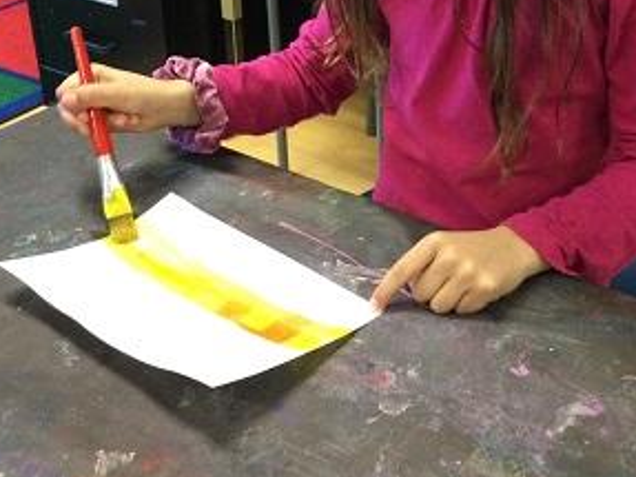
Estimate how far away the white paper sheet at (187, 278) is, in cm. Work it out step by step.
Edges: (0, 264), (377, 316)
True span ≈ 25.0 cm
Apparent span = sqrt((377 - 0)^2 + (316 - 264)^2) = 381 px
Focal length ≈ 980 px
Distance = focal length * true span / apparent span = 980 * 25.0 / 381 = 64.3 cm
